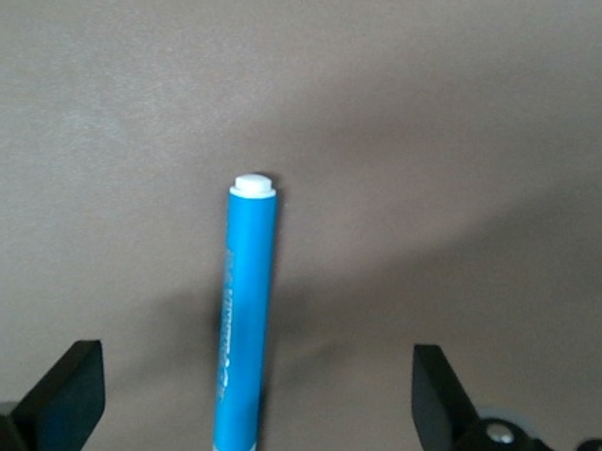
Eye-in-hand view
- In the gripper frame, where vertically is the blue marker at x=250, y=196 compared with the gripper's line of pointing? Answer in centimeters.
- 4.8 centimeters up
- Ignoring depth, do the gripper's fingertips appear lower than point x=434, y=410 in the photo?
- no
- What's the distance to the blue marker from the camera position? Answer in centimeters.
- 17.3 centimeters
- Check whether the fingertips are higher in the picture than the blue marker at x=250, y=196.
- no
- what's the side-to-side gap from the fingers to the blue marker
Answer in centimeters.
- 0.5 centimeters left
